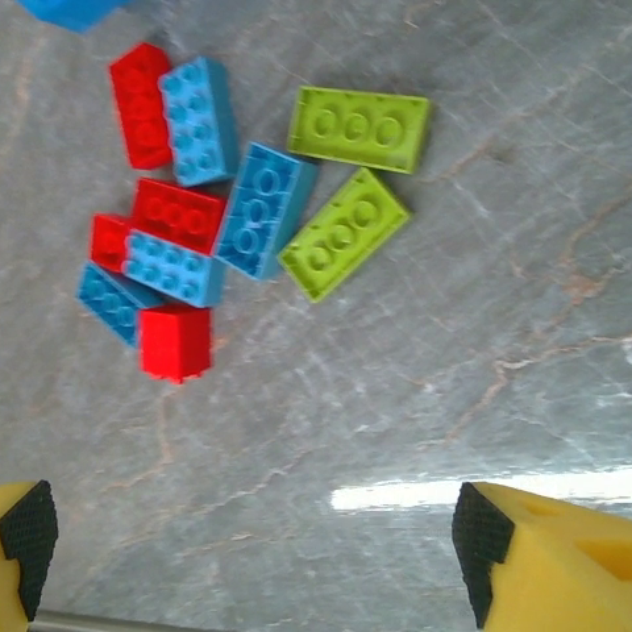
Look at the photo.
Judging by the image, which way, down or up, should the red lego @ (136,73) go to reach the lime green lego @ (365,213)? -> Down.
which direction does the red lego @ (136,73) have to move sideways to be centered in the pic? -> Right.
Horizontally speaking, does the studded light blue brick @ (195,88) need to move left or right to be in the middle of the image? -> Right.
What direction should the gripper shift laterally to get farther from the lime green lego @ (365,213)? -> Left.
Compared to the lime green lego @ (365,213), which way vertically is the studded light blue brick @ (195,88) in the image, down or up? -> Up.
